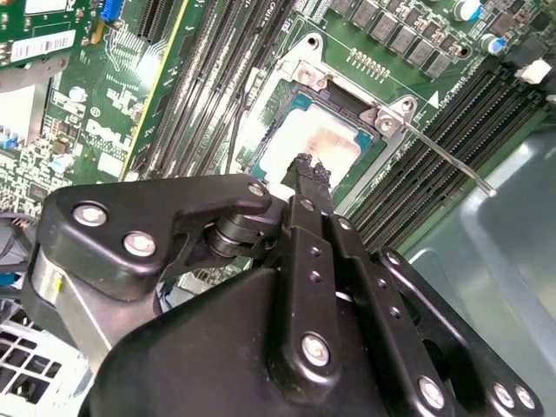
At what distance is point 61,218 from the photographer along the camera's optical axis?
66 millimetres

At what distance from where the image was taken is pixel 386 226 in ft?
0.683

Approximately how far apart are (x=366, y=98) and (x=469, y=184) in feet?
0.265

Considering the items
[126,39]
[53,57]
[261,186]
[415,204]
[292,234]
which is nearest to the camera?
[292,234]

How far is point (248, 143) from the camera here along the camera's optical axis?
0.610 ft

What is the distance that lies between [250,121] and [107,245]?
0.415 ft

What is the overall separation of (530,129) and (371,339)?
158mm

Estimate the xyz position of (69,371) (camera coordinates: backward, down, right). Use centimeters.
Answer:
(-23.5, 11.4, -14.3)

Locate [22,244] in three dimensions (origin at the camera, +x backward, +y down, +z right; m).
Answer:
(-0.236, 0.026, -0.176)

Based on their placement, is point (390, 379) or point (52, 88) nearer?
point (390, 379)

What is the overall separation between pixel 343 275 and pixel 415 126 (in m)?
0.109

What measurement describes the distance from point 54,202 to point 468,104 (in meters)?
0.176

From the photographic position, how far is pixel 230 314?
6.9 centimetres

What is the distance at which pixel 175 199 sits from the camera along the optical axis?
8.9cm

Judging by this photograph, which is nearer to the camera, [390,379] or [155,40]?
[390,379]

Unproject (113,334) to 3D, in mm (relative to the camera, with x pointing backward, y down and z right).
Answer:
(-63, 24, -30)

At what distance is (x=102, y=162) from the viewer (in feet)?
0.660

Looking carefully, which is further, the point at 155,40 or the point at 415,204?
the point at 415,204

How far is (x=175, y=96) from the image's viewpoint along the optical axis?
0.173m

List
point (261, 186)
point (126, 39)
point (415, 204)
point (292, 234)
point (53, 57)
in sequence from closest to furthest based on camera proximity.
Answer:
point (292, 234)
point (261, 186)
point (53, 57)
point (126, 39)
point (415, 204)

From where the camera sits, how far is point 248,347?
6.4cm

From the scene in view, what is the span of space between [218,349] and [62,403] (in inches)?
9.00

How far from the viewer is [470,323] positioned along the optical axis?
15.7 centimetres
